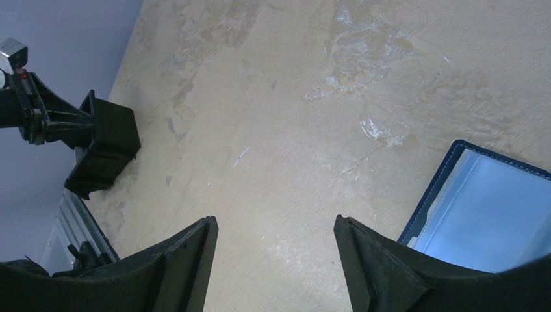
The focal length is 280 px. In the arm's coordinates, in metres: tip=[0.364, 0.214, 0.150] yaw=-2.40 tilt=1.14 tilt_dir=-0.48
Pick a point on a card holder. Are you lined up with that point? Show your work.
Card holder: pixel (455, 215)
Spot straight below the gripper: (367, 214)
Gap right in the image ~ 0.069 m
Gap up in the image ~ -0.003 m
Image right, in the arm's axes = (cos(yaw), sin(yaw)) = (cos(-2.40), sin(-2.40)) = (-0.737, -0.675)
Image up, in the arm's axes = (-sin(yaw), cos(yaw)) = (0.675, -0.737)
Move = gap right * image right + gap up * image up = 0.069 * (-0.737, -0.675) + (-0.003) * (0.675, -0.737) = (-0.053, -0.044) m
New position = tip + move = (0.364, 0.214) + (-0.053, -0.044) = (0.311, 0.170) m
Length of the move = sqrt((-0.053)**2 + (-0.044)**2) = 0.069 m
Lined up (within 0.02 m)? 0.069 >= 0.02, so no
